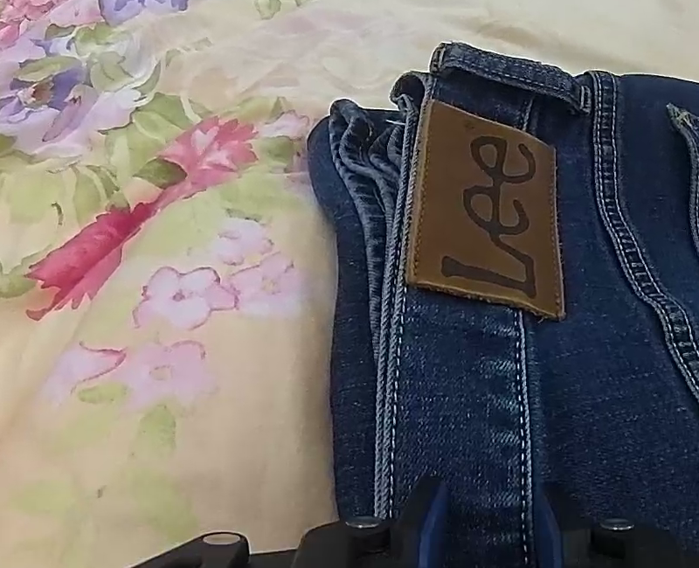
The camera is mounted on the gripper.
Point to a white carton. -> not in the image
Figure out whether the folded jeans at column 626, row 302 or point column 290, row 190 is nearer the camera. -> folded jeans at column 626, row 302
